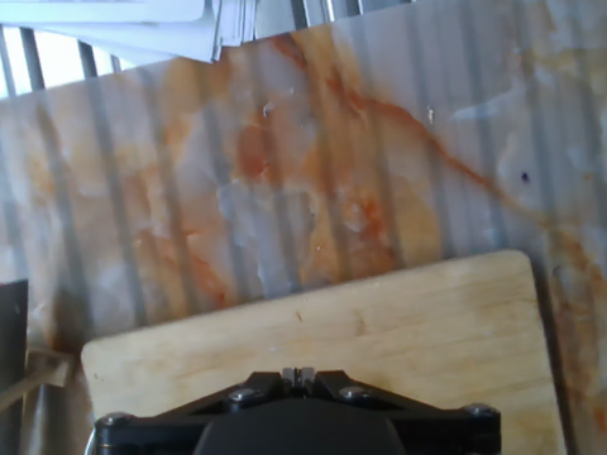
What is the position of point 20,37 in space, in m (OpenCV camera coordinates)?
(-0.207, -0.139, 0.421)

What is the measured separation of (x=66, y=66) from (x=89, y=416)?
0.263 m

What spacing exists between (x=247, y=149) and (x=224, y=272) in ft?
0.309

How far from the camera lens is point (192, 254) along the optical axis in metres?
0.432

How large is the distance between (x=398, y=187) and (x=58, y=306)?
10.69 inches

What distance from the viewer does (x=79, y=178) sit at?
1.404 ft

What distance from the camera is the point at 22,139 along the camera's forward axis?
426mm

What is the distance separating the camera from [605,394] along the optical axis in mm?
442

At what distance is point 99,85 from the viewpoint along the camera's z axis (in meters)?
0.423

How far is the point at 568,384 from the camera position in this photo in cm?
44.1

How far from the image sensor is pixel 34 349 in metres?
0.431

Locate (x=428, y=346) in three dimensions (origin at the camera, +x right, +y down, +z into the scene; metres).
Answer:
(0.092, 0.088, 0.420)

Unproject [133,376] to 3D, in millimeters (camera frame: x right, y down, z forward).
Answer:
(-124, 108, 420)

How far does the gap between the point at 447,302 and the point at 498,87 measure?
0.164 metres

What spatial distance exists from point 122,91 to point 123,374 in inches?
8.18

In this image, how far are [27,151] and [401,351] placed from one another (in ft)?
1.029

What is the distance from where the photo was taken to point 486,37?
16.60 inches

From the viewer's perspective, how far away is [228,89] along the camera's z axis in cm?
42.4
